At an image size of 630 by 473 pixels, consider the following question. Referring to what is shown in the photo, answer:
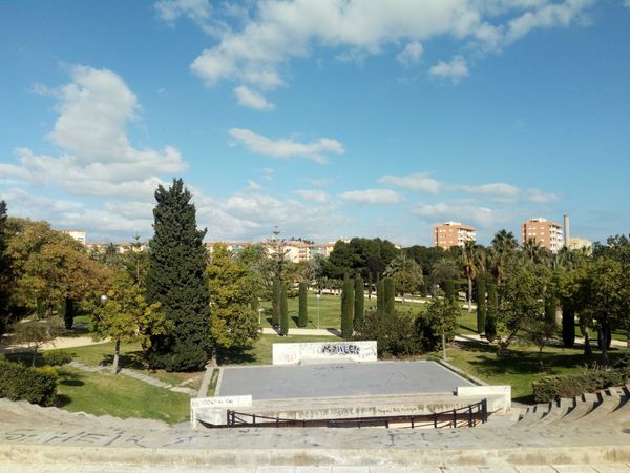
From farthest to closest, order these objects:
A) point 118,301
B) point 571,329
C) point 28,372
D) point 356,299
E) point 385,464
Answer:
point 356,299
point 571,329
point 118,301
point 28,372
point 385,464

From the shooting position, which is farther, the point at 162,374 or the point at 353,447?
the point at 162,374

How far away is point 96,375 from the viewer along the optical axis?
24.5 metres

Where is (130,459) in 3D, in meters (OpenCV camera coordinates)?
(-3.19, 3.86, 8.32)

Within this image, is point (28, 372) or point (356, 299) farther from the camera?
point (356, 299)

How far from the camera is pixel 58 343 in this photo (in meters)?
34.1

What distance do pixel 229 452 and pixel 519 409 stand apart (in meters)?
15.4

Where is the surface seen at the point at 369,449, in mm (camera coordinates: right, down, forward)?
(942, 3703, 8375)

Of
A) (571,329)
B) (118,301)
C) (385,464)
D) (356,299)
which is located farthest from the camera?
(356,299)

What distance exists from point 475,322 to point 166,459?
45197 millimetres

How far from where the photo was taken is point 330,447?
28.0ft

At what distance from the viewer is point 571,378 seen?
19.0 meters

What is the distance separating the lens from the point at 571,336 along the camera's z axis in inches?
1388

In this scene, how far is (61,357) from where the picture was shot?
21.0 metres

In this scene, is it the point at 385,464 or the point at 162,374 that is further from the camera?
the point at 162,374

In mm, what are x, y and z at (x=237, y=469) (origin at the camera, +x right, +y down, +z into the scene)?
(-1315, 3964, 8195)

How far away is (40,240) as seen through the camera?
3666cm

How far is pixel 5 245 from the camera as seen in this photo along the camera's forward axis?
35.2 meters

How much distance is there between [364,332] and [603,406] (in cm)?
1933

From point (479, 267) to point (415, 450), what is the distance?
1959 inches

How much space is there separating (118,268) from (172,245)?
1002 cm

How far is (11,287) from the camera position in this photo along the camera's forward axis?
3353 cm

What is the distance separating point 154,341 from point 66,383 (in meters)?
6.12
